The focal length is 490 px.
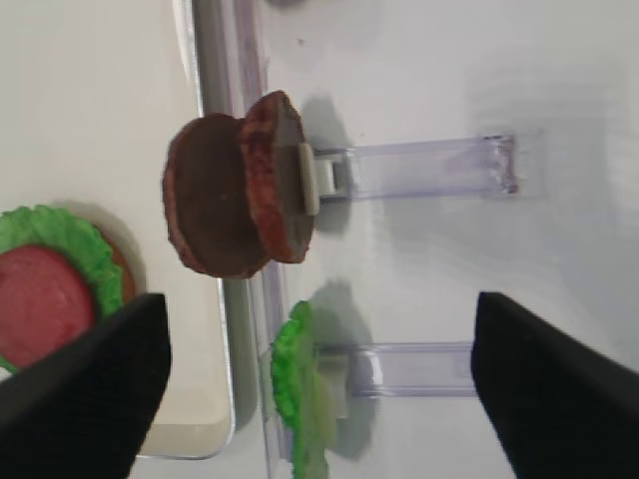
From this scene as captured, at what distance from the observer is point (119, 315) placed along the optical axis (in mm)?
103

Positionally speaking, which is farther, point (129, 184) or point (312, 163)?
point (129, 184)

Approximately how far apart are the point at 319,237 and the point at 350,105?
3.34 inches

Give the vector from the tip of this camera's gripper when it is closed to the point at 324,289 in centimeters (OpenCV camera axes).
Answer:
(0.2, 1.8, 19.4)

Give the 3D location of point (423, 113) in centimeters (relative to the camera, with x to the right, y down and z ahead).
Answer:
(6.1, -6.7, 29.4)

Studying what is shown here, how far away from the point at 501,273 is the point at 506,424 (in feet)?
0.67

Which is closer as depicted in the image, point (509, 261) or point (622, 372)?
point (622, 372)

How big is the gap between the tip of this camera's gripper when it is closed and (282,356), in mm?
128

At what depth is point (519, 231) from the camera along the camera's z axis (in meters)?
0.29

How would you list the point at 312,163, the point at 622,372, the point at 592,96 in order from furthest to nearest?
the point at 592,96 > the point at 312,163 > the point at 622,372

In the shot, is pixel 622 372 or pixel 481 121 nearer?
pixel 622 372

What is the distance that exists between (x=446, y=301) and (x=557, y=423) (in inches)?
8.79

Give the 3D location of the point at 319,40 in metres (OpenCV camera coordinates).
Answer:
(-0.002, -0.112, 0.299)

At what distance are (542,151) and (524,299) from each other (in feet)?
0.29

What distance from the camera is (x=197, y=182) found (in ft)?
0.81

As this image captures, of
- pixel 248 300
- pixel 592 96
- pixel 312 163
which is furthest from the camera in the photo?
pixel 248 300

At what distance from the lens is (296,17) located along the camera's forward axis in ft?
0.98

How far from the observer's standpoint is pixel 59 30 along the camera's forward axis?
1.054 ft

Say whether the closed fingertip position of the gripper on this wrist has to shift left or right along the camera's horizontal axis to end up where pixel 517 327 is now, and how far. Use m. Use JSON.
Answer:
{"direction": "right", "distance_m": 0.040}

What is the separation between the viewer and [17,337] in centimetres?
31.9

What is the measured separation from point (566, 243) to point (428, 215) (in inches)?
3.18

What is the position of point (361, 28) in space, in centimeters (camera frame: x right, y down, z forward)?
(2.4, -11.8, 29.4)

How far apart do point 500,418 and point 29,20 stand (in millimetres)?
363

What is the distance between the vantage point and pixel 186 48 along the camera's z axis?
31.1 cm

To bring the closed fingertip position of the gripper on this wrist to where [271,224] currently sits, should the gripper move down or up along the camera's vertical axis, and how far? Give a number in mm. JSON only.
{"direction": "up", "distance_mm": 25}

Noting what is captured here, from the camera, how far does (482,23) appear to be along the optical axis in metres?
0.28

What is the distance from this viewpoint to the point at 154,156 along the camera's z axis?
32.2 cm
